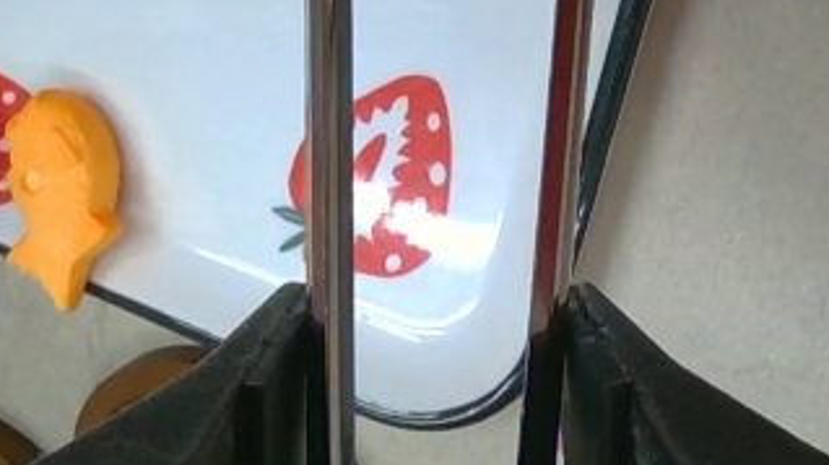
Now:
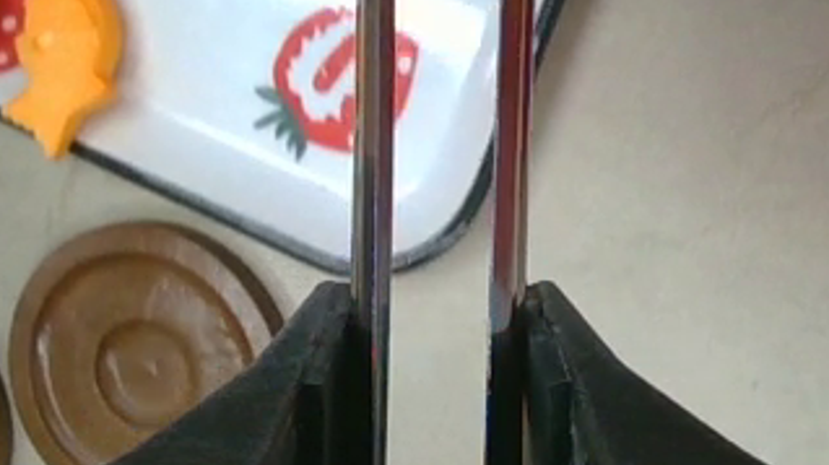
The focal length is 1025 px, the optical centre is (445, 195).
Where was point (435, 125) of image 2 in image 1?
[482, 235]
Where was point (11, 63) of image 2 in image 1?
[11, 196]
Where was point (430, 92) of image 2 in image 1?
[471, 199]
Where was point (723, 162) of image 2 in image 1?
out of view
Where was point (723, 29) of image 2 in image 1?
out of view
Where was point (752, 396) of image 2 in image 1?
out of view
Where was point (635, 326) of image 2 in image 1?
hidden
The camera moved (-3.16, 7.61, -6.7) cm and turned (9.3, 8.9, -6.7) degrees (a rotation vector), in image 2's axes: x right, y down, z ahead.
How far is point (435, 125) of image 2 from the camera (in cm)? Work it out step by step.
Same point in image 1: (482, 235)
Lens distortion: small
Without the rotation = (482, 235) rotated by (-9.3, -8.9, 6.7) degrees = (306, 400)
Shift in y = 400 - 125 = 275 px
Pixels from centre = 400 - 195 = 205 px
Depth = (focal length * move down - pixels from centre * move ahead) / shift = (1025 * 7.61 - 205 * (-6.7)) / 275 = (7800.25 - (-1373.5)) / 275 = 9173.75 / 275 = 33.4 cm
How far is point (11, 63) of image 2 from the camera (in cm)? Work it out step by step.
Same point in image 1: (11, 196)
Lens distortion: small
Without the rotation = (11, 196) rotated by (-9.3, -8.9, 6.7) degrees = (-204, 305)
Shift in y = 305 - 63 = 242 px
Pixels from centre = 305 - 195 = 110 px
Depth = (focal length * move down - pixels from centre * move ahead) / shift = (1025 * 7.61 - 110 * (-6.7)) / 242 = (7800.25 - (-737)) / 242 = 8537.25 / 242 = 35.3 cm
